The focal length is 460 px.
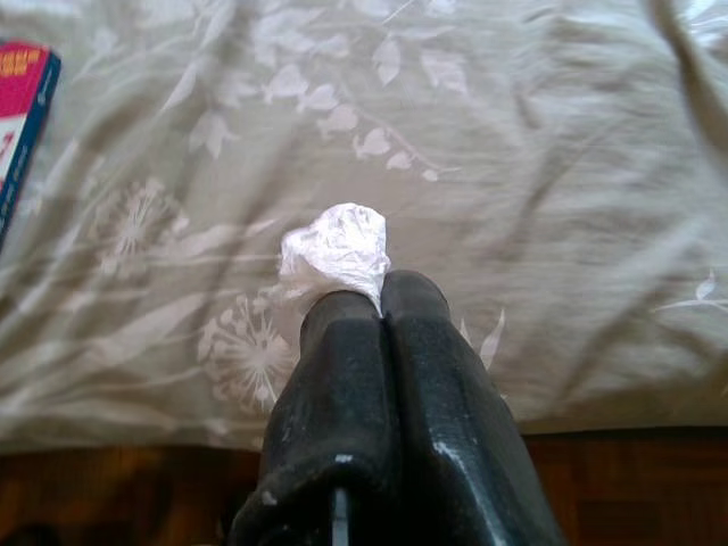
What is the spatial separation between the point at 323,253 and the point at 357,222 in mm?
14

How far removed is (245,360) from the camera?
0.280 m

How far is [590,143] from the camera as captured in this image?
0.302 metres

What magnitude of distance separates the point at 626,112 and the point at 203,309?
306mm

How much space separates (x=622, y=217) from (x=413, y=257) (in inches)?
5.56

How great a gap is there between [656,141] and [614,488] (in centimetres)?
78.2

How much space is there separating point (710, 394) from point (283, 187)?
0.292m

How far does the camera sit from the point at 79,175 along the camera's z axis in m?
0.272

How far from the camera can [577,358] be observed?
284 mm

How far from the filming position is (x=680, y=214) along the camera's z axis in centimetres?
29.8

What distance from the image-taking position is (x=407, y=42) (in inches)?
12.10

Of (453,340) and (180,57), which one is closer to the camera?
(453,340)

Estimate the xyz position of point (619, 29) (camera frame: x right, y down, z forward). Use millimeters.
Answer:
(181, -169, 318)

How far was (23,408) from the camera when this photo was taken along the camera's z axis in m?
0.270

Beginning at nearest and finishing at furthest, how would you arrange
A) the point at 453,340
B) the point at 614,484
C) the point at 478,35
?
1. the point at 453,340
2. the point at 478,35
3. the point at 614,484

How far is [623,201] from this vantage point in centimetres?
29.7

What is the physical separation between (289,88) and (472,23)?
0.444 ft

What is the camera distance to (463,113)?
0.300m

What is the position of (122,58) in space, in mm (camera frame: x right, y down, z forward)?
(-152, -134, 288)

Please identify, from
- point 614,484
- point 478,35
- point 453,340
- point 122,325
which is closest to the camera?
point 453,340

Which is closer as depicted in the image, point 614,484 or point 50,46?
point 50,46

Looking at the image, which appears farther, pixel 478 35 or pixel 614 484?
pixel 614 484

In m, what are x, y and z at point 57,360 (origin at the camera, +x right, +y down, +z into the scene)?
(-0.177, 0.052, 0.264)
